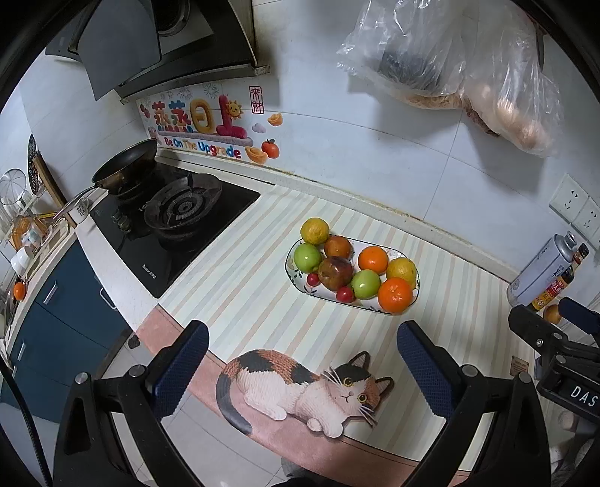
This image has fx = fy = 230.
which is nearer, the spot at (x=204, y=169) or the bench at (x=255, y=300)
the bench at (x=255, y=300)
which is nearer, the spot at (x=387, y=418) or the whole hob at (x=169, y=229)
the spot at (x=387, y=418)
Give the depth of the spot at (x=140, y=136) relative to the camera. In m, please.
0.843 m
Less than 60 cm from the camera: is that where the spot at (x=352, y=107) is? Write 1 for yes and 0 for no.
1
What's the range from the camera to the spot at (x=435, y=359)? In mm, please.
74 mm
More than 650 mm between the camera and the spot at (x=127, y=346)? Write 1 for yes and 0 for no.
1
